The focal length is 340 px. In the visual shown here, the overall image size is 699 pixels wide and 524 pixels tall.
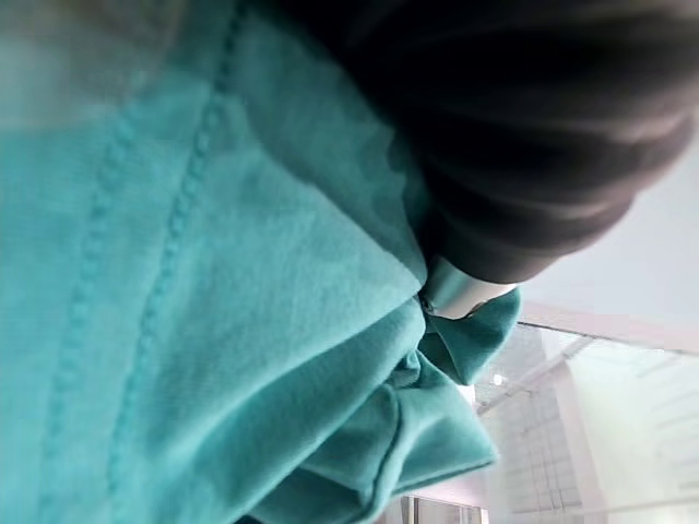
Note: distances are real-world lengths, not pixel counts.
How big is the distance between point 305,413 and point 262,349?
1.8 cm

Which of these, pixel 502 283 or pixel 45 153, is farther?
pixel 502 283

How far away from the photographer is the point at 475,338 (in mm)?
118

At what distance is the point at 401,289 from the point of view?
0.079 metres

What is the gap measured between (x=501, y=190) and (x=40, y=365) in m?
0.081

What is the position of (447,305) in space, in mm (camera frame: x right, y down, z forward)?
(25, 6, 93)

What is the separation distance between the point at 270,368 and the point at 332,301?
0.060 feet

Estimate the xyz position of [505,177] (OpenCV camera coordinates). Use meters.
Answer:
(0.026, -0.018, 0.061)

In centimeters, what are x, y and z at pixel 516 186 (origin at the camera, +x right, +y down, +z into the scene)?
(2.8, -1.7, 6.1)

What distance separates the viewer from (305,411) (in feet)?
0.244

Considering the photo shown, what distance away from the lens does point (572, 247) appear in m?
0.072

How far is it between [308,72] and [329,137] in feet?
0.037

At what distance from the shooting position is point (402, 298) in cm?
7.9

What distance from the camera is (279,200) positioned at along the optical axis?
64mm

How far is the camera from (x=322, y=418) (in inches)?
2.92

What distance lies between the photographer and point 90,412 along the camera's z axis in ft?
0.182

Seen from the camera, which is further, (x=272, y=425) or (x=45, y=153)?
(x=272, y=425)

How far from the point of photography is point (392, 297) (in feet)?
0.256
